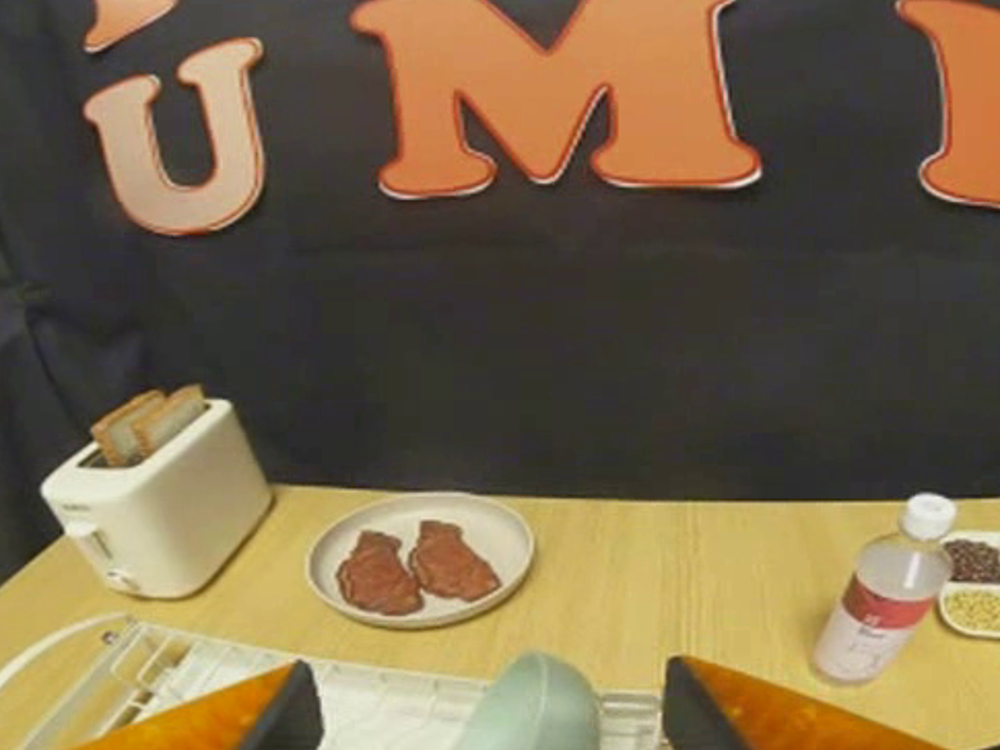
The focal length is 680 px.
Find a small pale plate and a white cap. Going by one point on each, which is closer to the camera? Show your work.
Small pale plate: pixel (495, 532), depth ≈ 59.5 cm
White cap: pixel (924, 512), depth ≈ 29.6 cm
Comparison: 29.6 < 59.5
Closer: white cap
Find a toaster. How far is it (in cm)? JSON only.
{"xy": [155, 516], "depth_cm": 50.1}
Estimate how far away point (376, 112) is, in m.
0.555
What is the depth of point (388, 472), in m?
0.806
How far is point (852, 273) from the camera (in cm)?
50.7
